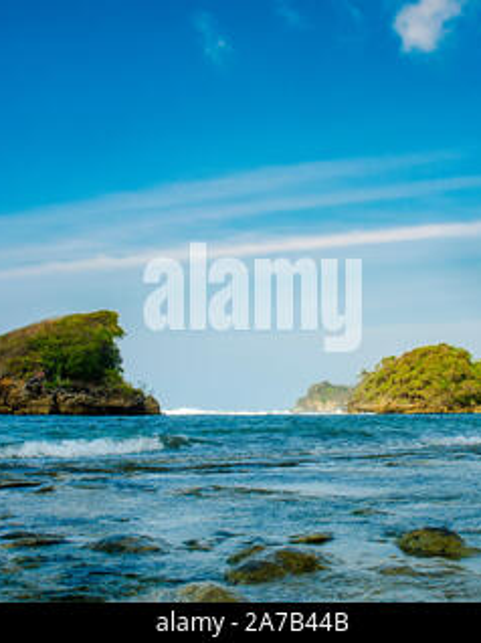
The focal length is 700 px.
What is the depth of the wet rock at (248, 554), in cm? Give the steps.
Opposite edges: (227, 563), (262, 544)
True span: about 34.7 cm
Apparent span = sqrt((262 - 227)^2 + (563 - 544)^2) = 40 px
Depth = focal length * true span / apparent span = 700 * 34.7 / 40 = 607.3 cm
